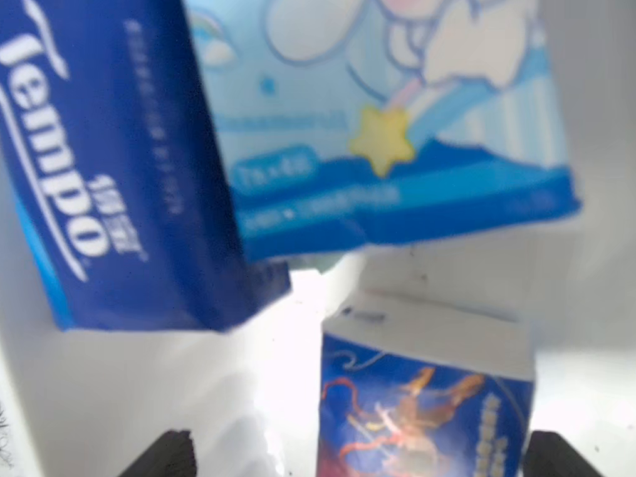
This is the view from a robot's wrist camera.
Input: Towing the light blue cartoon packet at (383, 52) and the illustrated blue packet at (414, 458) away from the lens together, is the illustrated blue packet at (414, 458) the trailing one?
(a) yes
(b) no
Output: b
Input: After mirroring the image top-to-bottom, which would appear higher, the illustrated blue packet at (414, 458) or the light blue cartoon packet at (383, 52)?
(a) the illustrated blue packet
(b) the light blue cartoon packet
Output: a
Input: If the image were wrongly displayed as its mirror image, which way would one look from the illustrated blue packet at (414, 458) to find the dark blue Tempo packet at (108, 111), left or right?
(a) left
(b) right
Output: b
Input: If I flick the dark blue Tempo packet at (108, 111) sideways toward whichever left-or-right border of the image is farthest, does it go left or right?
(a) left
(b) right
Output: b
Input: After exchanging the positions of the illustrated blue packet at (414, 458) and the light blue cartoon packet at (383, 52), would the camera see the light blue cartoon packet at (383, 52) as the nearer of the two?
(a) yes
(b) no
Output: b
